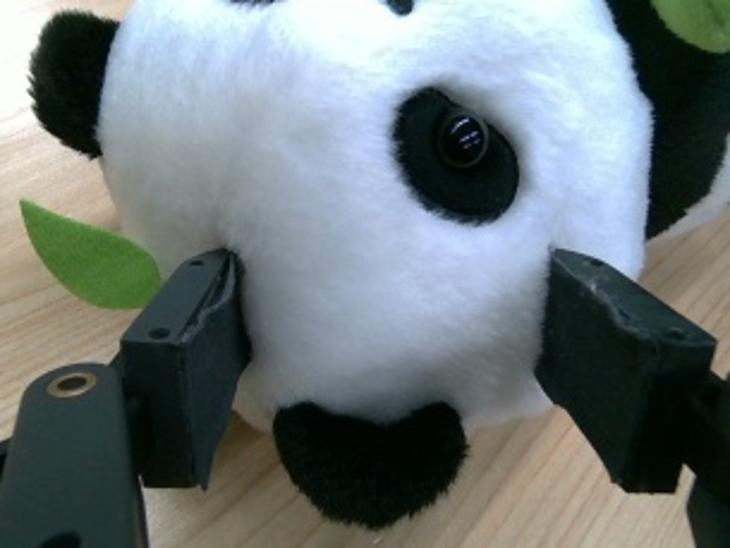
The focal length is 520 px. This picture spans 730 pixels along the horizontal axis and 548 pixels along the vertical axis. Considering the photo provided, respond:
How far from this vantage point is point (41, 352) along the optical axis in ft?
0.448

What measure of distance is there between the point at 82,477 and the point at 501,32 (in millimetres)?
96

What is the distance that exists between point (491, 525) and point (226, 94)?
0.129m

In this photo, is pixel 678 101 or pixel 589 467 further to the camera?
pixel 589 467

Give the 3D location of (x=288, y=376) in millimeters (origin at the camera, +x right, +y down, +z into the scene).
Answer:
(-16, 21, 105)

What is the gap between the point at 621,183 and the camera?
0.357 feet

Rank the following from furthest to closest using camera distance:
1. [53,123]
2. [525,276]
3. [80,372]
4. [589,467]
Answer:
[589,467]
[53,123]
[525,276]
[80,372]

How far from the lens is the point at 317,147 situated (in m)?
0.093

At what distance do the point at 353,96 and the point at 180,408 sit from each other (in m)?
0.059

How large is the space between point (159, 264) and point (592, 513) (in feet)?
0.463

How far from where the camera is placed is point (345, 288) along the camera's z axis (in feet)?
0.321

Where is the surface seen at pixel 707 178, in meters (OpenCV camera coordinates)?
(0.081, -0.023, 0.127)

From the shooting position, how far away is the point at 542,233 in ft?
0.339

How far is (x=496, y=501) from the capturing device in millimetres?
148

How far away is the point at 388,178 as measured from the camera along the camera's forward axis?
0.309ft

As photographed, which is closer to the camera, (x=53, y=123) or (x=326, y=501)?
(x=326, y=501)

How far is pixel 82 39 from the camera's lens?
0.122 metres

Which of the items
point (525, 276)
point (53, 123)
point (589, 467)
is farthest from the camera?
point (589, 467)

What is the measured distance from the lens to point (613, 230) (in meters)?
0.111

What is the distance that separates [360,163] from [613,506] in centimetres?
13.2

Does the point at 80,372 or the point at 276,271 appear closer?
the point at 80,372

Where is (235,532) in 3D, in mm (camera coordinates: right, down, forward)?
(-32, 64, 126)
